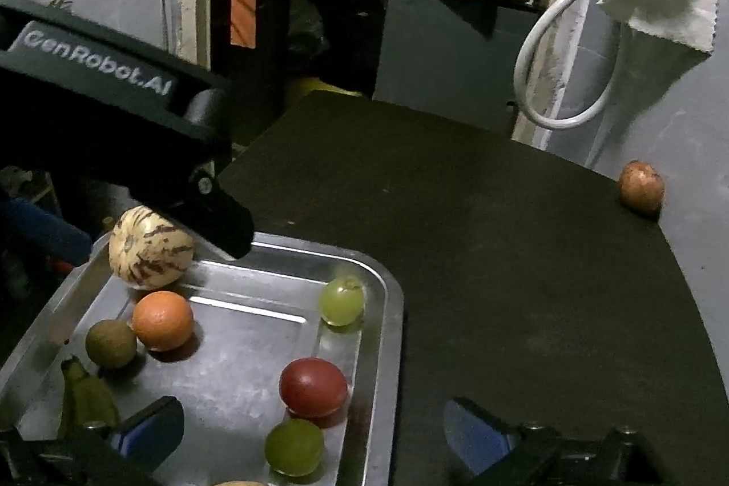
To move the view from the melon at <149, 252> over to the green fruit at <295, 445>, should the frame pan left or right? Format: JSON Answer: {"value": "right"}
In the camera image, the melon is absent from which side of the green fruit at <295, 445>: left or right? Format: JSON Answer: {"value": "right"}
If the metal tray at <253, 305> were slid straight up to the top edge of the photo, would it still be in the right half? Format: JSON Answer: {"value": "no"}
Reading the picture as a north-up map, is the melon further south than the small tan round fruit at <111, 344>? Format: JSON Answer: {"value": "no"}
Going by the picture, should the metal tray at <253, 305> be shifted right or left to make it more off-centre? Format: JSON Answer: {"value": "left"}
